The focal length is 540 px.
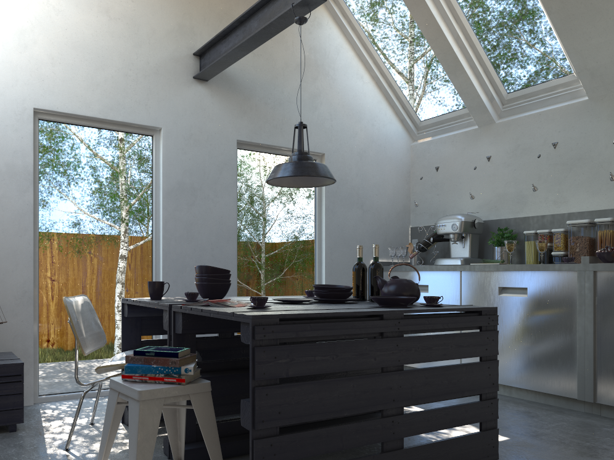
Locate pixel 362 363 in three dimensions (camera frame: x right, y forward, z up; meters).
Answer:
(0.23, 2.33, -0.57)

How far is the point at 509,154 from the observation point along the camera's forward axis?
16.9 ft

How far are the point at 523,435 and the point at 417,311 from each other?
1.39 metres

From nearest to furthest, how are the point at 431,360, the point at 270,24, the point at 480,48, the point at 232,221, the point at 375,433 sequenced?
the point at 375,433
the point at 431,360
the point at 270,24
the point at 232,221
the point at 480,48

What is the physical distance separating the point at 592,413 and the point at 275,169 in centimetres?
280

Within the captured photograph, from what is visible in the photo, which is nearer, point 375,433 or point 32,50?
point 375,433

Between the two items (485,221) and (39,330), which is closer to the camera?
(39,330)

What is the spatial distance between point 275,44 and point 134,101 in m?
1.53

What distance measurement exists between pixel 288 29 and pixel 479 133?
6.64 ft

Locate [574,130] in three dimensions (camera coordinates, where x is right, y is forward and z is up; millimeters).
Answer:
(2131, 4704, 784)

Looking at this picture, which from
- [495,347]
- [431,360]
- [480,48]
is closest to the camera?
[431,360]

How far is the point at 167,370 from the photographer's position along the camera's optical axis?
2115 mm

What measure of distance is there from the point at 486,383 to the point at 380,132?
3472 mm

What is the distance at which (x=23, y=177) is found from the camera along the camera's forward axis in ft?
11.9

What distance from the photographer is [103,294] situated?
400 centimetres

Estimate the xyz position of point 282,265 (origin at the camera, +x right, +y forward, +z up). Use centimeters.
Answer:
(-23, 503, -33)

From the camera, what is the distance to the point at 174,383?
6.87 ft

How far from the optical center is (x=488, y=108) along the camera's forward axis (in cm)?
522

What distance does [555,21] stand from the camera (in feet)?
14.3

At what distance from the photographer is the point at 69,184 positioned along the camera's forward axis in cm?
392

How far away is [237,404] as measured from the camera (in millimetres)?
2805

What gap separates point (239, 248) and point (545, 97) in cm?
290

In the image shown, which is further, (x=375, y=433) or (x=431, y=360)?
(x=431, y=360)
